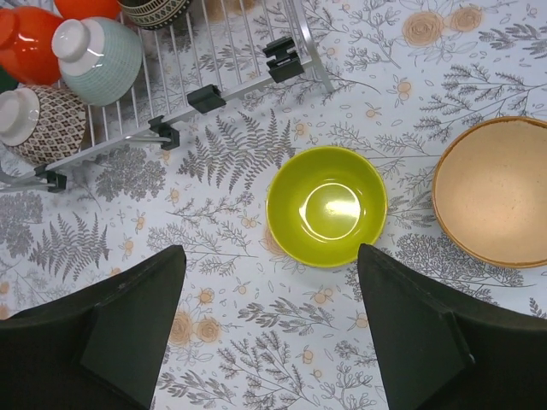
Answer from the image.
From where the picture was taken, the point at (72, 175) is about 19.4 inches away.
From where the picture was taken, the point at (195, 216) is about 16.3 inches away.
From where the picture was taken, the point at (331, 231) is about 13.5 inches away.
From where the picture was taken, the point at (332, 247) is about 13.2 inches away.
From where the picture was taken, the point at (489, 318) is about 2.7 inches away.
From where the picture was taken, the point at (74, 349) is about 2.7 inches away.
